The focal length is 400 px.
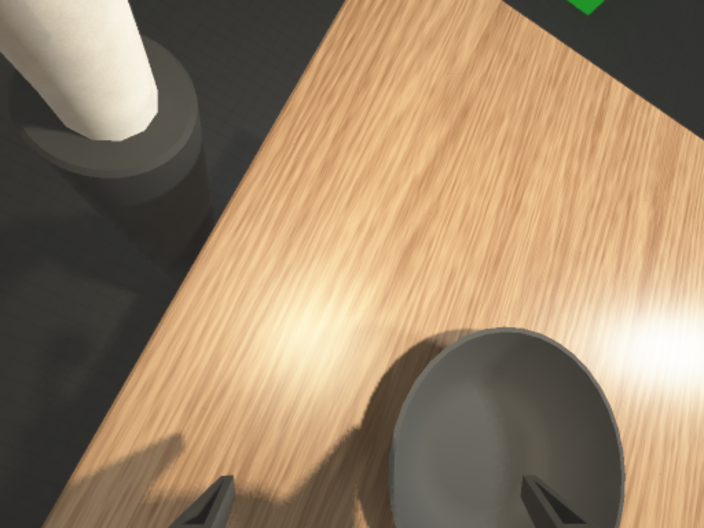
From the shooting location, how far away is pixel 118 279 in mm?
1040

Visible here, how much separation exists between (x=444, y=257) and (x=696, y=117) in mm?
2302

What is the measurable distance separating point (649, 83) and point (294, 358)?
2.264 m

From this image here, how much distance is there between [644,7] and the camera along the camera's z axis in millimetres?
1893

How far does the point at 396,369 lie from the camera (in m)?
0.249

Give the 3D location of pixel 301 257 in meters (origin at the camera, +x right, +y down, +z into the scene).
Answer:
(-0.031, -0.004, 0.245)

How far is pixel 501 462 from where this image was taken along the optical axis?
253mm

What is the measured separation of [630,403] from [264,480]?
26.7 cm

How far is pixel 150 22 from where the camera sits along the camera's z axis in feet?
3.917

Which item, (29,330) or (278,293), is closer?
(278,293)

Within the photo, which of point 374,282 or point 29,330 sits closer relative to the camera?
point 374,282

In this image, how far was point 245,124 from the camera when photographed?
1.218 m

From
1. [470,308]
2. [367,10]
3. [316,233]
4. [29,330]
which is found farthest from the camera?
[29,330]

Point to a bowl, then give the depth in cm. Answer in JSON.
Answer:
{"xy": [503, 435], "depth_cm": 25.7}

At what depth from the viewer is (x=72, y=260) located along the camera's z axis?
1018 millimetres

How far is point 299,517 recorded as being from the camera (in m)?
0.217

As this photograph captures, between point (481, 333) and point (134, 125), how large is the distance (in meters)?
0.219

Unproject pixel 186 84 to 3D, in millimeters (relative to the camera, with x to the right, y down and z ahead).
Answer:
(-94, -101, 225)
